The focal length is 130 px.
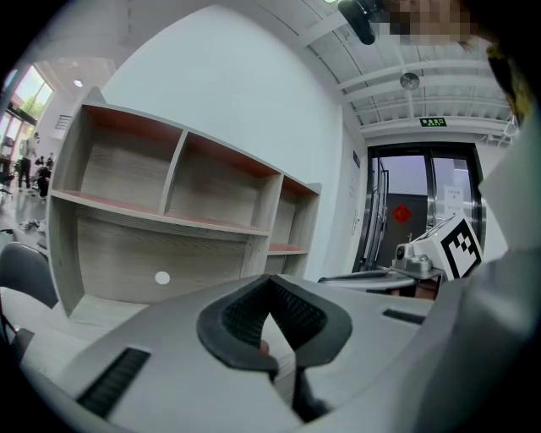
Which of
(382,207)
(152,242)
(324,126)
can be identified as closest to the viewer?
(152,242)

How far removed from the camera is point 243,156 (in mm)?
342

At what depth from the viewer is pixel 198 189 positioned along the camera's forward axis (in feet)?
1.254

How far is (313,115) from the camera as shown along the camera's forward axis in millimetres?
709

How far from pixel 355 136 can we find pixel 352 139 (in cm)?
14.9

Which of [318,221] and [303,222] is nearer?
[303,222]

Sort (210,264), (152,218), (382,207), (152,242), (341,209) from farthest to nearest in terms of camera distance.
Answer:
(382,207) → (341,209) → (210,264) → (152,242) → (152,218)

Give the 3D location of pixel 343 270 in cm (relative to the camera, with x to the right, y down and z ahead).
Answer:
(102.0, 75.0, 149.6)

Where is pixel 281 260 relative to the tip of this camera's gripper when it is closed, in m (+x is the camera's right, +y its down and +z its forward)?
(0.065, 0.190, 0.536)

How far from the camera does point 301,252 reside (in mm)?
524

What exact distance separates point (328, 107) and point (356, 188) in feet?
3.421

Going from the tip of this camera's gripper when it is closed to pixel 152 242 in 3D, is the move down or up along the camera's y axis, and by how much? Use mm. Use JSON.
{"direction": "down", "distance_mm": 31}

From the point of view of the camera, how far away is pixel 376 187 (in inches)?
69.69

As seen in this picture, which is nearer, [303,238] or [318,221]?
[303,238]

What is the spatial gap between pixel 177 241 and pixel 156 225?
8.1 cm

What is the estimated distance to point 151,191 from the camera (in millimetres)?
298

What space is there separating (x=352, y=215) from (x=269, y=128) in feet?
4.649

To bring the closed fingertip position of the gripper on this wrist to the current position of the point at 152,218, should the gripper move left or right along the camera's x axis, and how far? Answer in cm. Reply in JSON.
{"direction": "left", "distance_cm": 25.1}

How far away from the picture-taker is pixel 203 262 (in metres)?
0.411

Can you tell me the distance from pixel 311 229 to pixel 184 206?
20.52 inches

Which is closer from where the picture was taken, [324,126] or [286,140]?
[286,140]

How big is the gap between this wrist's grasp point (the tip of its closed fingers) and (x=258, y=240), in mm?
344

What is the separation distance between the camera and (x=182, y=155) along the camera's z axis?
11.63 inches

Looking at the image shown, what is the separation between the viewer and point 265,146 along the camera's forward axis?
51.6 centimetres

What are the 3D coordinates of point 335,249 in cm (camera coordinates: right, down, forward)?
(66.8, 35.1, 116.1)

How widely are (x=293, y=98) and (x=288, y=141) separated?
1.033 ft

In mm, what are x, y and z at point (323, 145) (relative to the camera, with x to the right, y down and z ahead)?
(392, -490, 800)
